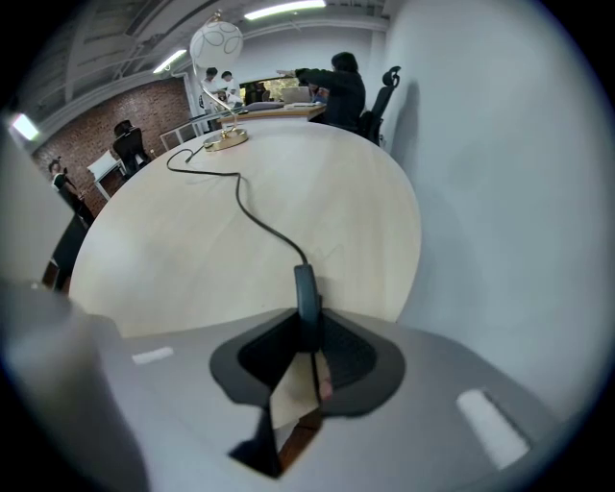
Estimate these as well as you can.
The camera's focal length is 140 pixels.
Of point column 275, row 161 and the small hard switch at column 306, row 292, is the latter farther from the camera? Write 1 for yes and 0 for no.
0
Point column 192, row 290 — depth in centimeters? No need to be exact.
11
Say the depth of point column 294, row 190. [centimeters] No need to be exact.
20
is point column 345, row 159 closer than 20 centimeters to the camera
Write 1 for yes and 0 for no.
0
whether point column 407, row 315 is farther from the viewer than point column 224, row 307
Write 1 for yes and 0 for no.
1
